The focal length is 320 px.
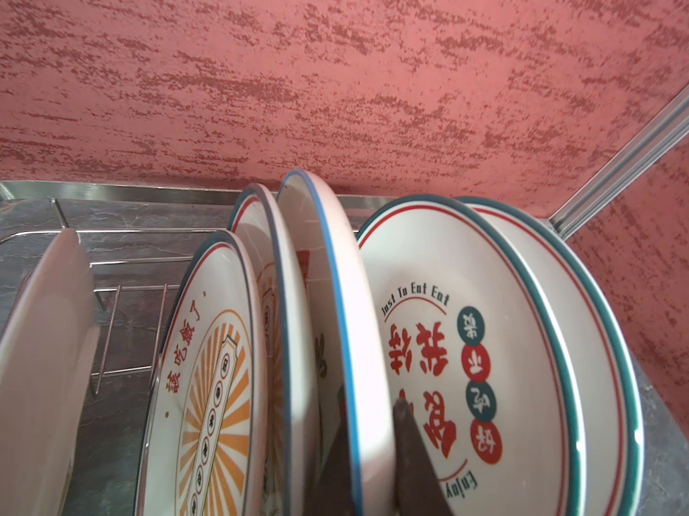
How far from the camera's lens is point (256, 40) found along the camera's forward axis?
0.837 feet

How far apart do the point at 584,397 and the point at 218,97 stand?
327 millimetres

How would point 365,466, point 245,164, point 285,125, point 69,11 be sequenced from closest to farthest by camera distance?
point 365,466 → point 69,11 → point 285,125 → point 245,164

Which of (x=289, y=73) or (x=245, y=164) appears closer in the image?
(x=289, y=73)

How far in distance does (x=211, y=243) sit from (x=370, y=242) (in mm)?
99

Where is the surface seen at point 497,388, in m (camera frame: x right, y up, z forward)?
(0.071, -0.056, 0.142)

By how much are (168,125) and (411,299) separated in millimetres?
272

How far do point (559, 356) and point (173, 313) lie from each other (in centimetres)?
23.3

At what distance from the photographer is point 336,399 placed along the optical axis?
0.083 meters

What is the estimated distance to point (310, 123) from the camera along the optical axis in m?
0.322

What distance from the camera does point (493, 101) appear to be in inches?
12.94

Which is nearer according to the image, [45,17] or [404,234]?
[404,234]

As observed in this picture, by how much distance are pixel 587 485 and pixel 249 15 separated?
32.7cm

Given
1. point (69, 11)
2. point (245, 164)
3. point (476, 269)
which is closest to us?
point (476, 269)

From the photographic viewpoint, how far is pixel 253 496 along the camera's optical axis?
0.103m

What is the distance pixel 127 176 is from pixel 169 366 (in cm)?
22.0

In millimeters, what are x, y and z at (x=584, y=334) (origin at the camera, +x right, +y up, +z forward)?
(99, -29, 123)

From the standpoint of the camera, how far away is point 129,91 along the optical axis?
27.8cm

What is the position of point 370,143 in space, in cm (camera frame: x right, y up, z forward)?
(3.1, 12.2, 35.3)

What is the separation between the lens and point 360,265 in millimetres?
86

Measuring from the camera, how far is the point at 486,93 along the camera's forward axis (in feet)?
1.047

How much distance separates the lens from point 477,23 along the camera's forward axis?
0.262 metres

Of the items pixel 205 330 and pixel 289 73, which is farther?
pixel 289 73
